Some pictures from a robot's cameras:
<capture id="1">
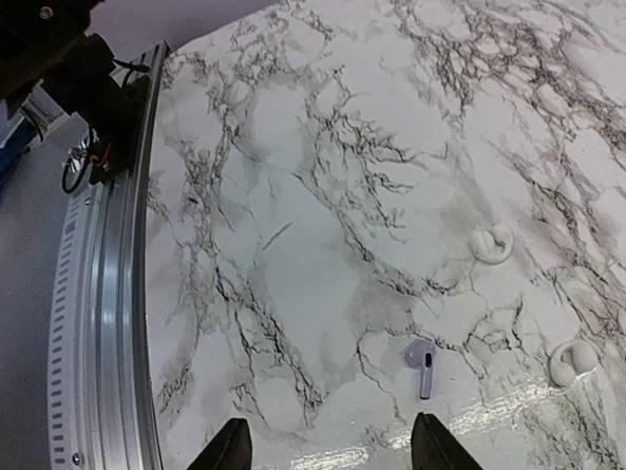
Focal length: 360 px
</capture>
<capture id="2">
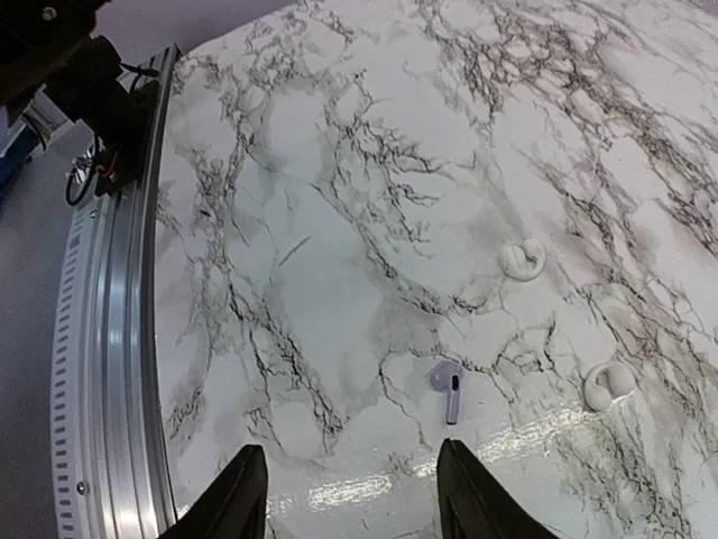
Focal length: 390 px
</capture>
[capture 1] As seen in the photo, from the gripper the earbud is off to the right.
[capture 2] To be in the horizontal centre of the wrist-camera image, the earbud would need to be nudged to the left.
